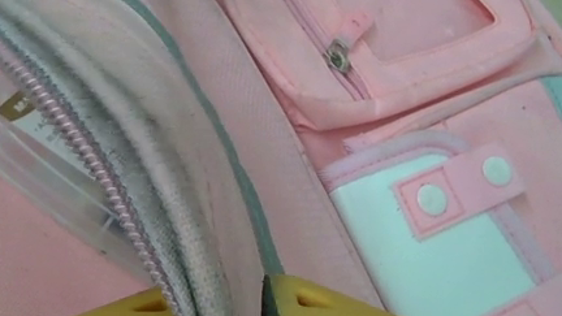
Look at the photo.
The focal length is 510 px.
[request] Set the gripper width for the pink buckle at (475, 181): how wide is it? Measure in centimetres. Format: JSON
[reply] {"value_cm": 2.3}
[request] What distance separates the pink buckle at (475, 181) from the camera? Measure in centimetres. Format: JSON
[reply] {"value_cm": 21.1}
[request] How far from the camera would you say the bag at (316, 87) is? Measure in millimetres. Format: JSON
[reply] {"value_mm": 221}
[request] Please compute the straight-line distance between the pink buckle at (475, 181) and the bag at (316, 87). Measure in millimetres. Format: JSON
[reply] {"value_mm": 76}
